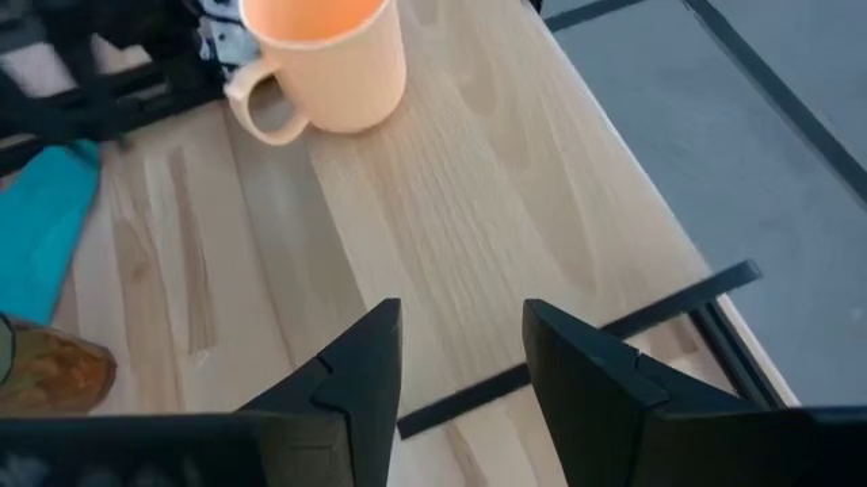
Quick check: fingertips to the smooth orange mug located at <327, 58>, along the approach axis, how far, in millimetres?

161mm

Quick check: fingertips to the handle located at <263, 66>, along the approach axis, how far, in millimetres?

163mm

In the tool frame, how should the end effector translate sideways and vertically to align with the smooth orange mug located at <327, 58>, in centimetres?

left by 6.7cm / up by 6.5cm

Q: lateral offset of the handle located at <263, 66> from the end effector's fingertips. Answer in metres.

left by 0.103m

